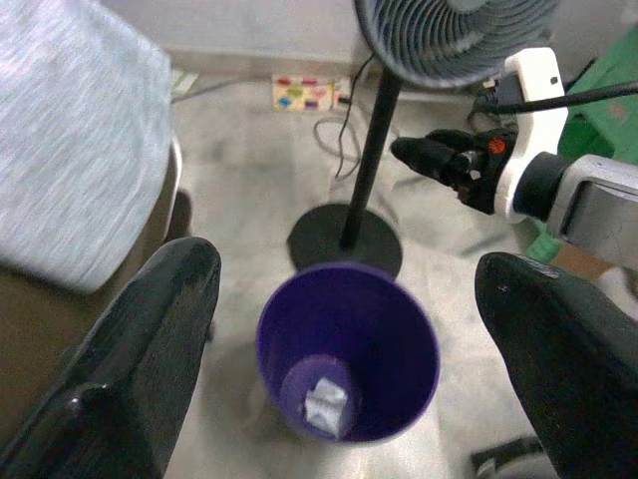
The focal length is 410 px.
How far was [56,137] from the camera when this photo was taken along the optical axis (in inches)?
8.32

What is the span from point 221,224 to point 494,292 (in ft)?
3.17

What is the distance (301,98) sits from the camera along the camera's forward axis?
133.8cm

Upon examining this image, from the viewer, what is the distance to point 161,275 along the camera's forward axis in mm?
77

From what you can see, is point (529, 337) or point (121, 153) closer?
point (529, 337)

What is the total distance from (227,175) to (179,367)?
107.3 cm

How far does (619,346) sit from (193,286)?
7.3 centimetres

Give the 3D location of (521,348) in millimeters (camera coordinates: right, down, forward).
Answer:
(41, 22, 83)

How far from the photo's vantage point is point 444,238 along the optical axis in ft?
3.56

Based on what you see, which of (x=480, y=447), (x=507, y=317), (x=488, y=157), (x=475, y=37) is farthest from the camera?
(x=480, y=447)

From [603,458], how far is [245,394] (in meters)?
0.82

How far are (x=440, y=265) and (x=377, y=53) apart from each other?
0.65m

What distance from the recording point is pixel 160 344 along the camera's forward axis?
0.216 ft

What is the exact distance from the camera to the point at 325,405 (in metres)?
0.79

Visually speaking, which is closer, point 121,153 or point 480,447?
point 121,153

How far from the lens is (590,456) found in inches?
2.52

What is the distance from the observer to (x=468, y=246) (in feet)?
3.54

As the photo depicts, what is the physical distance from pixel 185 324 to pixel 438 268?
100.0 centimetres

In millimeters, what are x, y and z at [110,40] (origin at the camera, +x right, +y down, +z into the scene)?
(-140, -133, 268)

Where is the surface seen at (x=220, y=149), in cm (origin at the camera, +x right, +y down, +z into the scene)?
(-28.8, -26.1, 115.8)

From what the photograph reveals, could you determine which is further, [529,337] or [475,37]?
[475,37]

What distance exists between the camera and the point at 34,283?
0.22 m

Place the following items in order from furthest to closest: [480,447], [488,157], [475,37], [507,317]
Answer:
[480,447] > [475,37] > [488,157] > [507,317]
